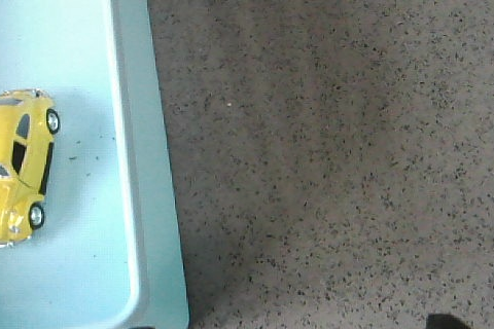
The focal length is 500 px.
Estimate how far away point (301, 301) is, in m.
0.300
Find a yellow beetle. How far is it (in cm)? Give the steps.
Location: (16, 125)
Edge pixels: (16, 89), (16, 242)
Size in the image = 242 - 89 = 153 px
True size: about 10.2 cm
Depth = focal length * true size / size in the image = 500 * 10.2 / 153 = 33.3 cm
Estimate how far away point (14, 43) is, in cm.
38.4
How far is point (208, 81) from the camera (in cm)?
35.8
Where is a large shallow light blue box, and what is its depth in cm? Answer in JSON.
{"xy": [96, 275], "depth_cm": 31.5}
